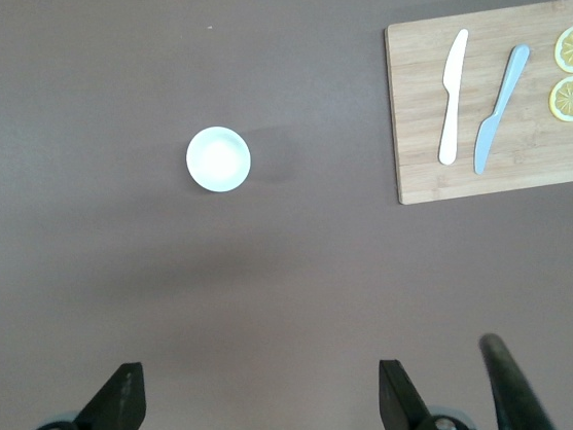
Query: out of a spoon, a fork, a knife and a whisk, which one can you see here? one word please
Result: knife
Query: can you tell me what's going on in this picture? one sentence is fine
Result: a gripper is above a grey-brown surface with a small round white item on it, and a board in the top right holds two plastic-looking knives and some lemon slices.
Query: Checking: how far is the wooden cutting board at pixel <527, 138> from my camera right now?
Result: 54.5 cm.
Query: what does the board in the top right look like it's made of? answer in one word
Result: wood
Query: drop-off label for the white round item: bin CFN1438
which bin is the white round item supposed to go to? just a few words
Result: bin CFN1438
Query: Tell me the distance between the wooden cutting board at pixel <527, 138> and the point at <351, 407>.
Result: 47.9 cm.
